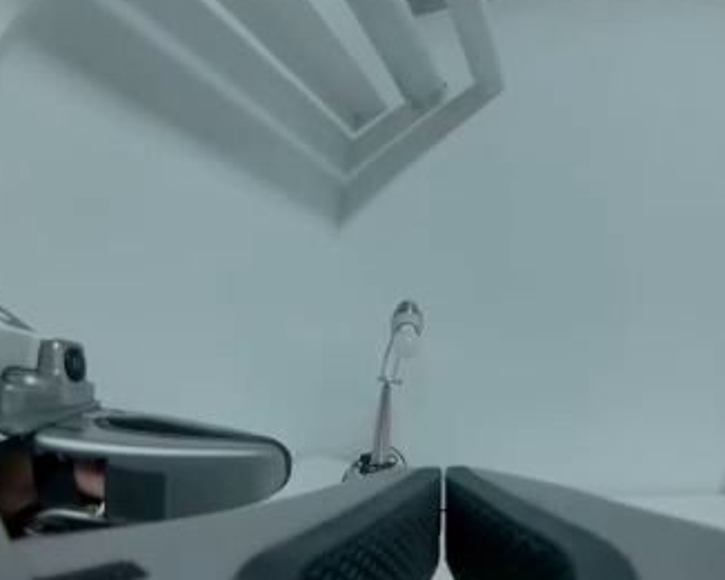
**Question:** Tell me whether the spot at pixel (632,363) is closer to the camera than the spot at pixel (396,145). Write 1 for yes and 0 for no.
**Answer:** 1

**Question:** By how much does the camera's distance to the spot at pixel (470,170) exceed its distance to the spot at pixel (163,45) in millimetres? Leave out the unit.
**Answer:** 258

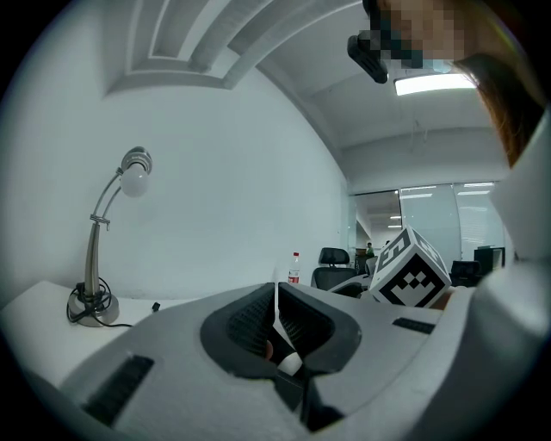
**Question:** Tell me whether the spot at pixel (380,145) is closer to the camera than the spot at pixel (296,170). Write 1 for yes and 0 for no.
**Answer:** 0

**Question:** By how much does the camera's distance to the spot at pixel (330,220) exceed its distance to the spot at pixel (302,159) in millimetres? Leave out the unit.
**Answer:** 396

